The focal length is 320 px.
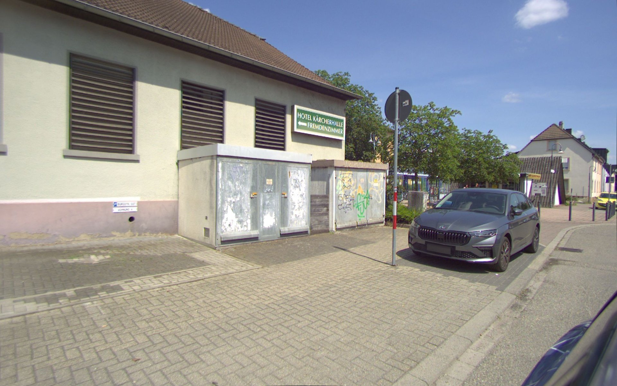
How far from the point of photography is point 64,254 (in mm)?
5872

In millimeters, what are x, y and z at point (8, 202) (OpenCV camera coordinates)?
(-5861, 253, 6324)

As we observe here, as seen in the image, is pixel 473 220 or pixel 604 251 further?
pixel 604 251

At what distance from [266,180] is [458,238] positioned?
4407mm

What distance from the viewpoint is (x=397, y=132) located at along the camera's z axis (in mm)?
19121

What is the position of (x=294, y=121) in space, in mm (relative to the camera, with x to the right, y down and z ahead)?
(-363, -2291, 11233)

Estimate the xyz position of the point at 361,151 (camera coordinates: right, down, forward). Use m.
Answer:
(4.13, -2.61, 23.18)

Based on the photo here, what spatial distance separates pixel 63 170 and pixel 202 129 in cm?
347

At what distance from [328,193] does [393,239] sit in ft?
7.46

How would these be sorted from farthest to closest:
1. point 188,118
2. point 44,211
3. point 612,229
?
1. point 612,229
2. point 188,118
3. point 44,211

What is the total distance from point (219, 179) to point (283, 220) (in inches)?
81.0

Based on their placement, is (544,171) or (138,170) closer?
(138,170)

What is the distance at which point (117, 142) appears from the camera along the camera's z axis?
7621mm

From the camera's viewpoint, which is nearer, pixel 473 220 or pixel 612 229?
pixel 473 220

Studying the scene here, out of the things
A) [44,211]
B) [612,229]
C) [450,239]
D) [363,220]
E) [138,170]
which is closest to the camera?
[450,239]

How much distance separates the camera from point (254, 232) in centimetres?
758

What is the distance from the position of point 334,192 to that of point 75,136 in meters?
6.62

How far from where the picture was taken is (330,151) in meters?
12.8

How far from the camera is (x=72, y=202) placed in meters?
6.99

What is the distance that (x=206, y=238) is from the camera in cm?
737

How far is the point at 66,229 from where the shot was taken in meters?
6.92

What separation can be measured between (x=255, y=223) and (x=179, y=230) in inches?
93.0

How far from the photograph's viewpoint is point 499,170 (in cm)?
2296
